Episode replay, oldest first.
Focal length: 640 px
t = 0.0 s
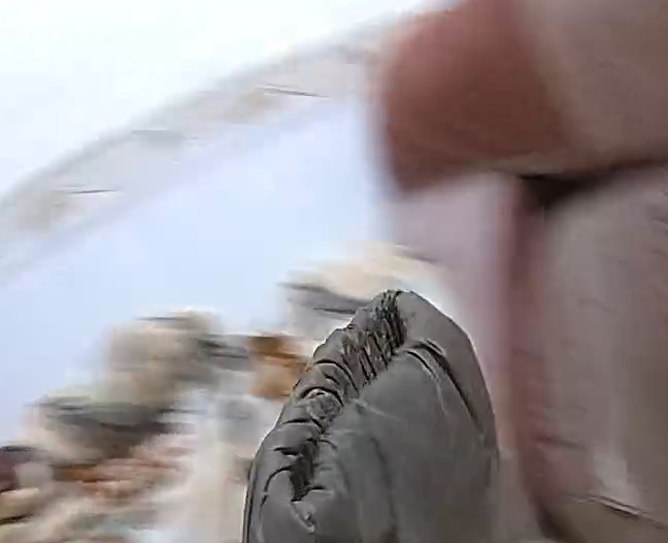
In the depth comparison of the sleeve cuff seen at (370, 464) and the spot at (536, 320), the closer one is the sleeve cuff seen at (370, 464).
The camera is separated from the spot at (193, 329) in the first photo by 69.3 centimetres.
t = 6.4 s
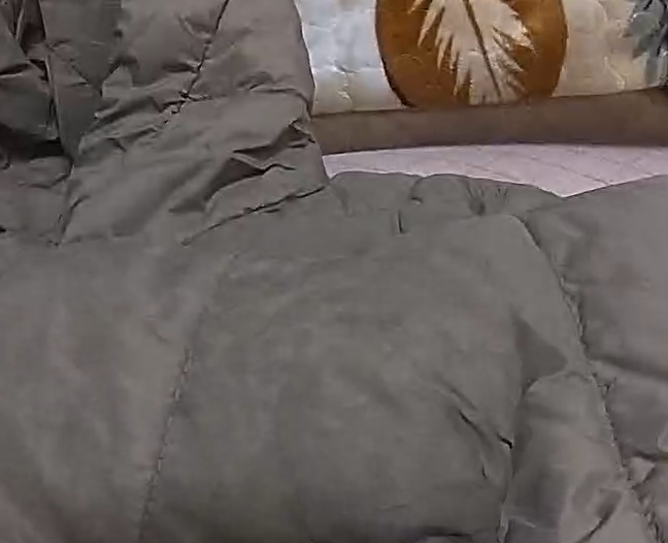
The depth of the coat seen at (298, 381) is 12.4 centimetres.
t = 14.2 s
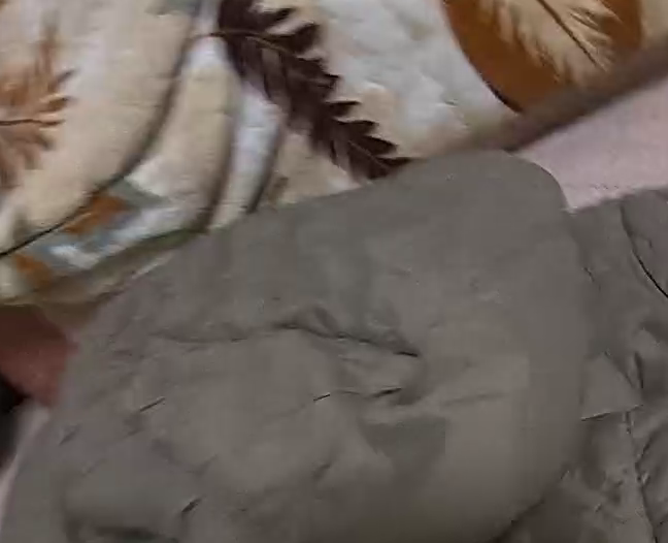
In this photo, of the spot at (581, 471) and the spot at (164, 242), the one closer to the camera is the spot at (581, 471).
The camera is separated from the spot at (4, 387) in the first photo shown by 73.8 centimetres.
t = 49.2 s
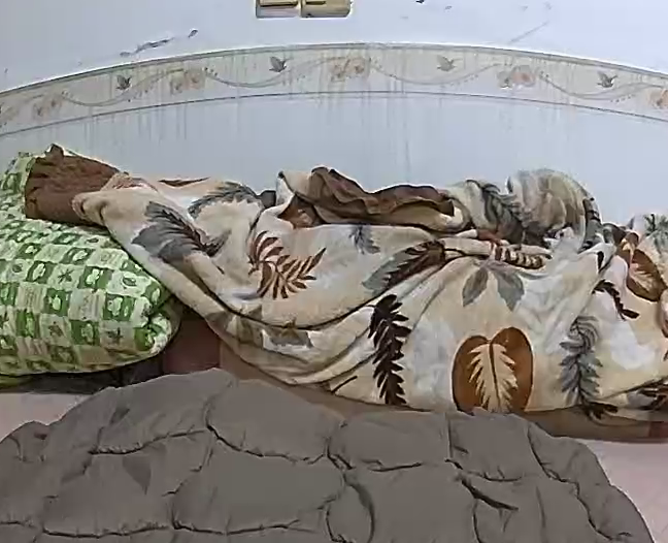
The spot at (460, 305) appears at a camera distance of 85.9 centimetres.
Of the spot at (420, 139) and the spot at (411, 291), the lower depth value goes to the spot at (411, 291).
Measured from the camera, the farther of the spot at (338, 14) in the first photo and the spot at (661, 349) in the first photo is the spot at (338, 14) in the first photo.
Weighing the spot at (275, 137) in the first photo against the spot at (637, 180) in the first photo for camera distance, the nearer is the spot at (637, 180) in the first photo.
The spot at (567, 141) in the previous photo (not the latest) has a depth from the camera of 36.0 centimetres.
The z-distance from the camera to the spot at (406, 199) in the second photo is 25.9 centimetres.
